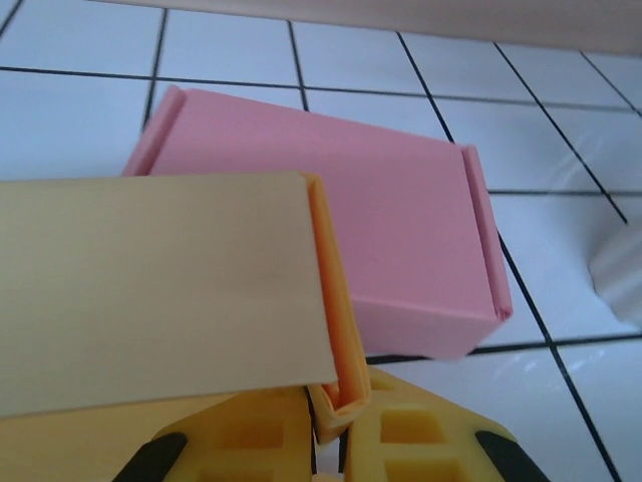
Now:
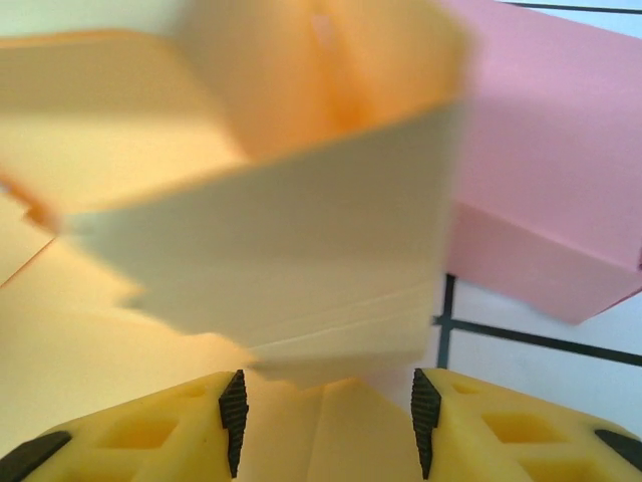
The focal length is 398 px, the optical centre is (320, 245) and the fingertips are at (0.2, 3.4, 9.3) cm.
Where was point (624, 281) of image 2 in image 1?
[489, 326]
